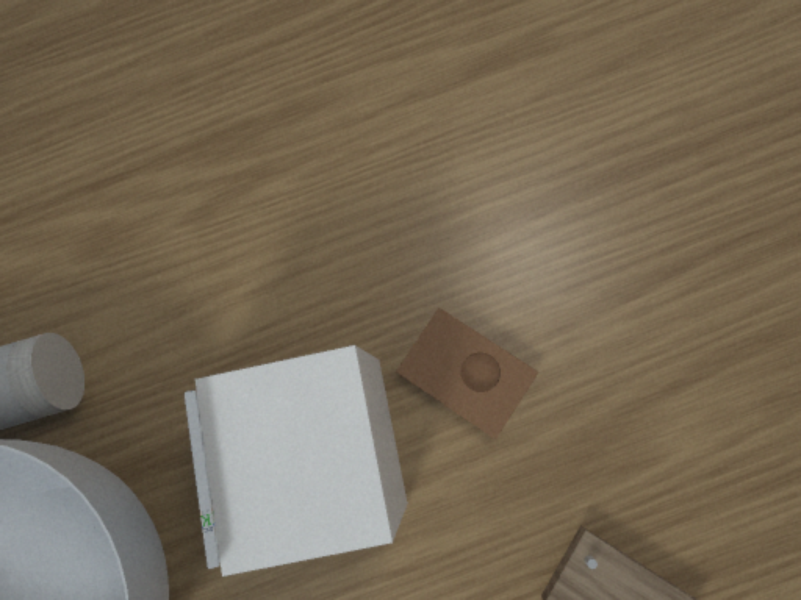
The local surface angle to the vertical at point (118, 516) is 2°.
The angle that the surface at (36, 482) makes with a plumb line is 44°.
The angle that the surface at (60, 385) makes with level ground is 90°.
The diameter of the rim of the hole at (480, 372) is 24 millimeters.
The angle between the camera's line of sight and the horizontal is 79°.
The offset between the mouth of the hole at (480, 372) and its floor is 6 millimeters.
